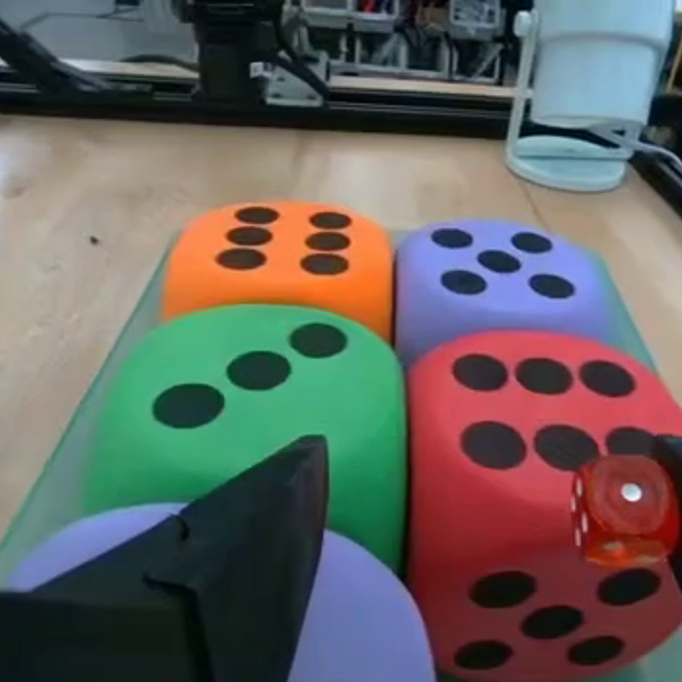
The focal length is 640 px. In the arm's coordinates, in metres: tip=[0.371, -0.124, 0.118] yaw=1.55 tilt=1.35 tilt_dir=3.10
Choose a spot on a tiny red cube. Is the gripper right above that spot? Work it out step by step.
Tiny red cube: pixel (626, 511)
Where the gripper would land: below the picture
Error right in the picture ~ 0.019 m
Error up in the picture ~ -0.015 m, ignoring height (the point only appears above the landing spot because of the viewpoint)
Picture right, in the arm's axes = (cos(yaw), sin(yaw)) = (cos(1.55), sin(1.55)) = (0.021, 1.000)
Picture up, in the arm's axes = (-sin(yaw), cos(yaw)) = (-1.000, 0.021)
Move = error right * picture right + error up * picture up = 0.019 * (0.021, 1.000) + (-0.015) * (-1.000, 0.021) = (0.015, 0.019) m
Target = tip + move = (0.371, -0.124) + (0.015, 0.019) = (0.386, -0.105) m
Distance to move = sqrt(0.015**2 + 0.019**2) = 0.024 m
Lined up (within 0.02 m)? 0.024 >= 0.02, so no
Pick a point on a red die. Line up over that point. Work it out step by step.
Red die: pixel (550, 497)
Where the gripper would land: below the picture
Error right in the picture ~ 0.022 m
Error up in the picture ~ 0.022 m
Picture right, in the arm's axes = (cos(yaw), sin(yaw)) = (cos(1.55), sin(1.55)) = (0.021, 1.000)
Picture up, in the arm's axes = (-sin(yaw), cos(yaw)) = (-1.000, 0.021)
Move = error right * picture right + error up * picture up = 0.022 * (0.021, 1.000) + 0.022 * (-1.000, 0.021) = (-0.022, 0.022) m
Target = tip + move = (0.371, -0.124) + (-0.022, 0.022) = (0.349, -0.102) m
Distance to move = sqrt((-0.022)**2 + 0.022**2) = 0.031 m
Lined up before moving (within 0.02 m)? 0.031 >= 0.02, so no
